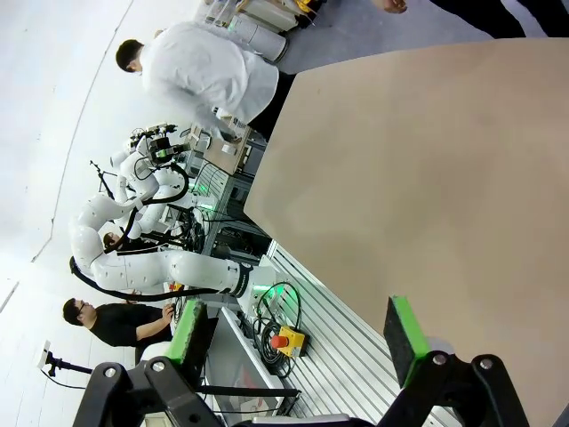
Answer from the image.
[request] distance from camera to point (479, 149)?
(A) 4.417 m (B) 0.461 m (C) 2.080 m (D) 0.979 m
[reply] B
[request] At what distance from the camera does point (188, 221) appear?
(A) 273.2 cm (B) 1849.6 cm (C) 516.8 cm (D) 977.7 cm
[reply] A
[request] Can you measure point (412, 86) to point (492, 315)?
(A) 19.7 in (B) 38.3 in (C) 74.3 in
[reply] A
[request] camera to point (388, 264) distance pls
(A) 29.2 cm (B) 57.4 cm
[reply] B
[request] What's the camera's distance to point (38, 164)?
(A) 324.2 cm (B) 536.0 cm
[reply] A
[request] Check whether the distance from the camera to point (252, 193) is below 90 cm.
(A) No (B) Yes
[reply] A
